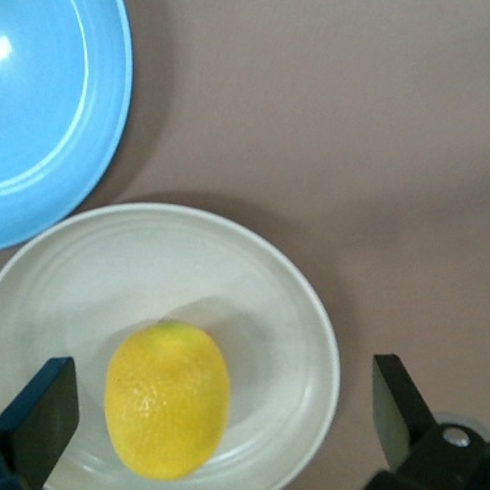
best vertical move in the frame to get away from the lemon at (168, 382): up
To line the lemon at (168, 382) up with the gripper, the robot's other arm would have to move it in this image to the right.
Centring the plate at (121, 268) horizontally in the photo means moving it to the right.
